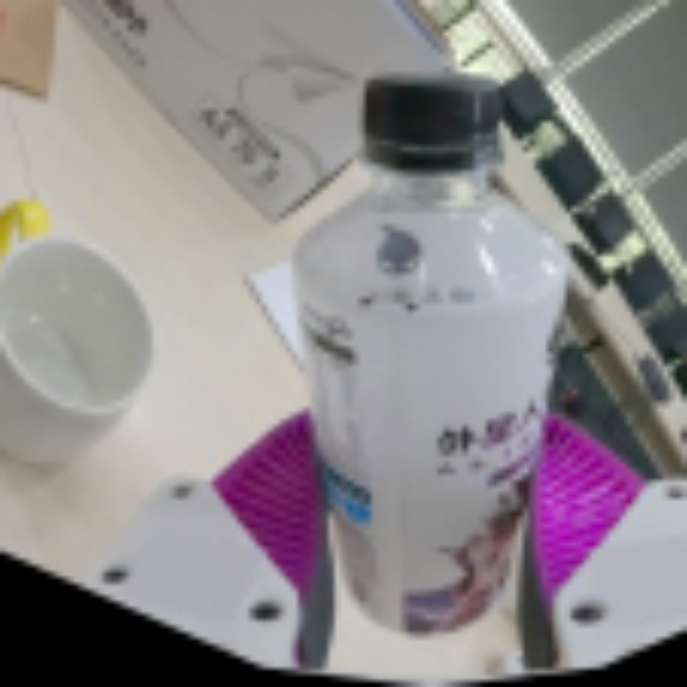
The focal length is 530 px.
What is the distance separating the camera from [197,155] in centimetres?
45.6

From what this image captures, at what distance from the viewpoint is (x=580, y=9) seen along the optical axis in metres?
3.746

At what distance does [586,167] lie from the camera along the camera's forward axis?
4126 mm

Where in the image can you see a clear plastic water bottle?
(422, 349)

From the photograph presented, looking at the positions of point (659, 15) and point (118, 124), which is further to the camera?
point (659, 15)

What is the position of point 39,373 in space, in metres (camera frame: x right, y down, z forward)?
(-0.151, 0.025, 0.232)

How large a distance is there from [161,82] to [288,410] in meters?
0.300

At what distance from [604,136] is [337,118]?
4936mm

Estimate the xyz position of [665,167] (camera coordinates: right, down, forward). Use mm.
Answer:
(3124, -1592, 4271)

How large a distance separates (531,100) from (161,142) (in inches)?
176.05

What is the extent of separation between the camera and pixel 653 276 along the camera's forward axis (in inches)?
169.25

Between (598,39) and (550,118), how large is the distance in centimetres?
96.1

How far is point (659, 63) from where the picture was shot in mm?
3780

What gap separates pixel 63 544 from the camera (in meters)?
0.226

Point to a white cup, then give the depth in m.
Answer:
(69, 337), 0.252 m

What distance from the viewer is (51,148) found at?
1.057 feet

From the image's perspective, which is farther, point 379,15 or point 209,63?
point 209,63

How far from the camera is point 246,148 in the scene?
1.474ft

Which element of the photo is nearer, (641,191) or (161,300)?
(161,300)
